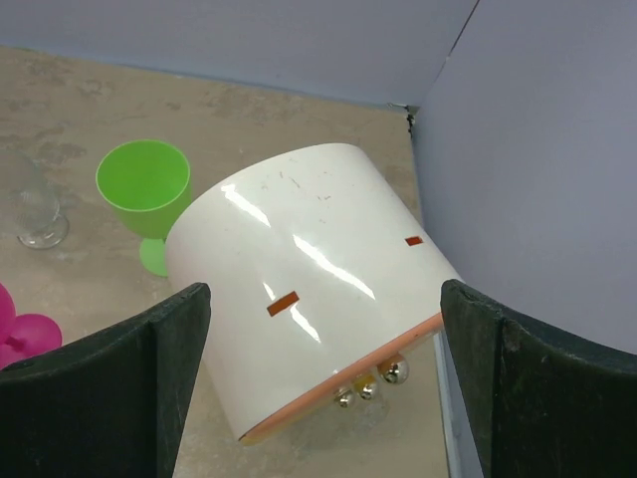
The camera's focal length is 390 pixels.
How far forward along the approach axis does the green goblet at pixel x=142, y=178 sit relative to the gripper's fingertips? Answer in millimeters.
232 millimeters.
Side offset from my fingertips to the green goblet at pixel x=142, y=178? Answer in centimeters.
19.2 centimeters to the left, approximately.
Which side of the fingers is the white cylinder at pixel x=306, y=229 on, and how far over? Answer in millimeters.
Just about 12 millimeters to the left.
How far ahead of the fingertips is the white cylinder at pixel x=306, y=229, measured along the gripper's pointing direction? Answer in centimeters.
Approx. 9.9 centimeters.
